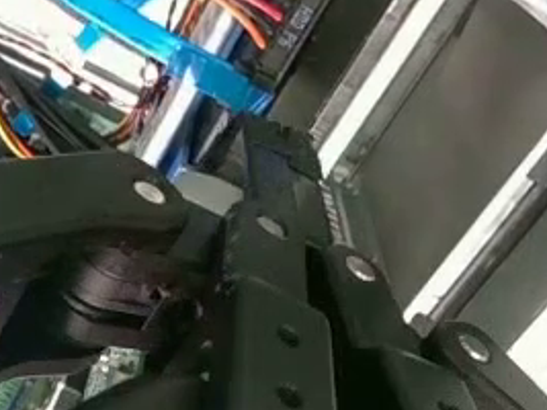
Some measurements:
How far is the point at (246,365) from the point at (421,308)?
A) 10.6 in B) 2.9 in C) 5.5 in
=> C
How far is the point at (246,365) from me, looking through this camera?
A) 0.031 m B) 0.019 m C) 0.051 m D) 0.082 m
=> D
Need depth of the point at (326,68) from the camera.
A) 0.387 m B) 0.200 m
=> B
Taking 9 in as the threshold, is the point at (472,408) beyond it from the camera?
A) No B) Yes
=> A
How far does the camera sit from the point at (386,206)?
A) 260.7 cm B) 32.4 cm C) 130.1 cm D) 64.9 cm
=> B
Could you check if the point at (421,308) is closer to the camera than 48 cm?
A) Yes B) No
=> A
